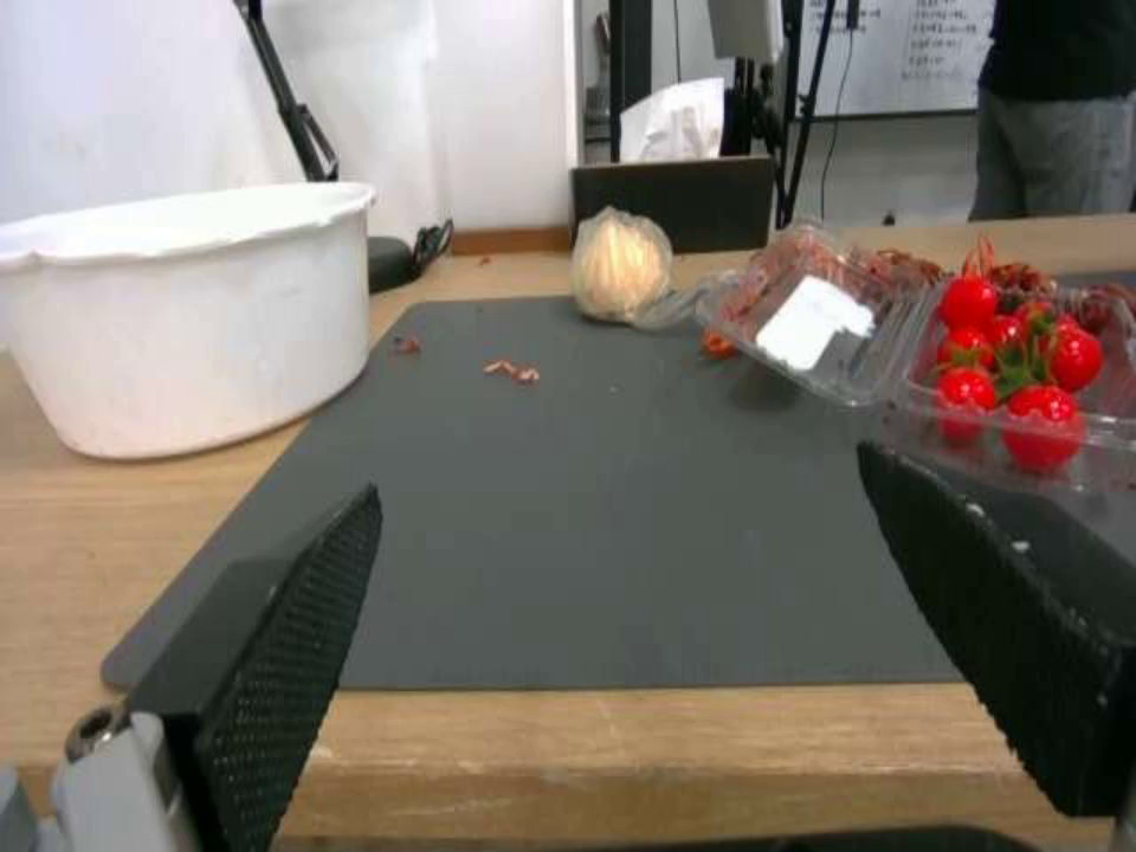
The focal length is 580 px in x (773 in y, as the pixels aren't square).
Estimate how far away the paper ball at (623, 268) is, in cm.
45.6
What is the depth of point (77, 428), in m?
0.314
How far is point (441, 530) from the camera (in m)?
0.254
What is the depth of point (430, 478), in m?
0.291
